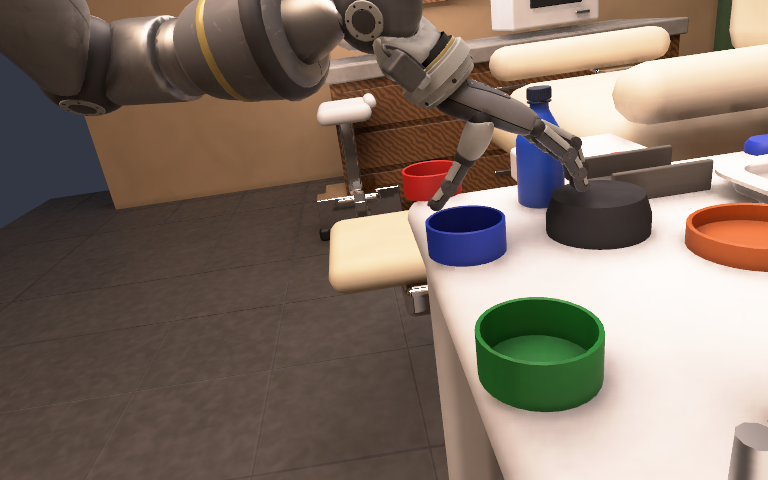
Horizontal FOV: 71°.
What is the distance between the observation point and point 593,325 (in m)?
0.328

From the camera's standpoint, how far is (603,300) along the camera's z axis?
404 mm

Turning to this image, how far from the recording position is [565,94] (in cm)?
128.5

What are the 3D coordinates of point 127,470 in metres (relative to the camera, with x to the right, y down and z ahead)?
(-0.674, 0.606, 1.404)

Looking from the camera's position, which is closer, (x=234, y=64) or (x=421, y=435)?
(x=234, y=64)

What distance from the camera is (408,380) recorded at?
160.0 cm

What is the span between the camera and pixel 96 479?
138.8 cm

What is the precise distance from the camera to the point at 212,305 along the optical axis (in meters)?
2.234

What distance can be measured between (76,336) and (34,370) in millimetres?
222

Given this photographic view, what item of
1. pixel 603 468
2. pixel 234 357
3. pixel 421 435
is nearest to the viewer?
pixel 603 468

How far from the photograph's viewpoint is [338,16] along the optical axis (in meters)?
0.408

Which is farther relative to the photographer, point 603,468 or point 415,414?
point 415,414

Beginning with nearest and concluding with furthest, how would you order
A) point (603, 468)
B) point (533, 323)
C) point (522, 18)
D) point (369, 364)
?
point (603, 468) < point (533, 323) < point (369, 364) < point (522, 18)

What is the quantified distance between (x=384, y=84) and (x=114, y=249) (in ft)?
5.877

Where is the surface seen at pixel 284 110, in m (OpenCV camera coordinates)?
(-0.691, -0.899, 3.709)

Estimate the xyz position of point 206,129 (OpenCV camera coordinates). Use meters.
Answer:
(-1.234, -0.768, 3.713)

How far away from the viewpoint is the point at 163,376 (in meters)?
1.790

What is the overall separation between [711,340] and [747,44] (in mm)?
1491

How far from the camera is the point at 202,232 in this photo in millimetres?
3134

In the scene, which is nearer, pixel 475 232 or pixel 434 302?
pixel 475 232

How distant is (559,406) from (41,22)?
45.0 centimetres

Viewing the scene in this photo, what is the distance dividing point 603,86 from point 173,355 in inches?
63.98

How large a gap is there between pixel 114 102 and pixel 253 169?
3410 millimetres
